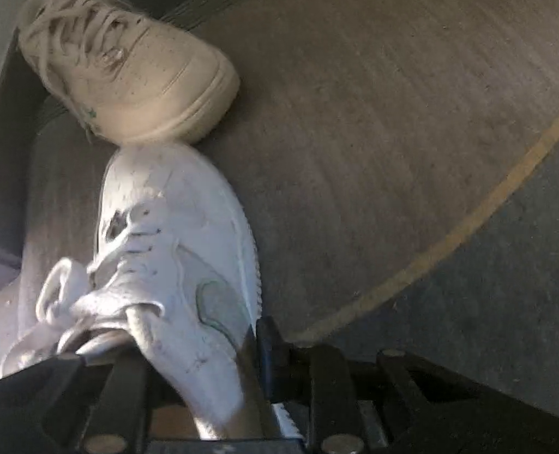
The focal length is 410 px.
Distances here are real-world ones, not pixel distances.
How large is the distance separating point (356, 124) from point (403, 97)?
37 millimetres

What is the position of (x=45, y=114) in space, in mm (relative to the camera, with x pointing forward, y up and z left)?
(416, 138, 277)

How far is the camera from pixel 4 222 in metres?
0.309

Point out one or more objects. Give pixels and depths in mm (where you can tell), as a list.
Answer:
- white sneaker [175,243]
- beige laced sneaker [132,69]: 265 mm

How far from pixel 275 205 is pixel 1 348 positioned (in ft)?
1.028

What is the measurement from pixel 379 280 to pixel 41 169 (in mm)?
357

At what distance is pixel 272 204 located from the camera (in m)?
0.255

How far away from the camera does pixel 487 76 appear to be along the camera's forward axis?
227 millimetres

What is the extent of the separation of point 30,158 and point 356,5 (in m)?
0.358

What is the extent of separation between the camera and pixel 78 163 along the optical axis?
0.355m

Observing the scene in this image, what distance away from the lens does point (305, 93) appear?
10.93 inches

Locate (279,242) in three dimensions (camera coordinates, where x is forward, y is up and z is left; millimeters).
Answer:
(245, -9, 0)

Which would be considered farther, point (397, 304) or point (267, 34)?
point (267, 34)

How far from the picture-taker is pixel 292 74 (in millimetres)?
289

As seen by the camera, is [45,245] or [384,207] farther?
[45,245]

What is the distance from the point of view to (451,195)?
21.3 centimetres

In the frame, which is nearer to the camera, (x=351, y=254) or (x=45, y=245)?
(x=351, y=254)

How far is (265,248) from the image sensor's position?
24.7 centimetres
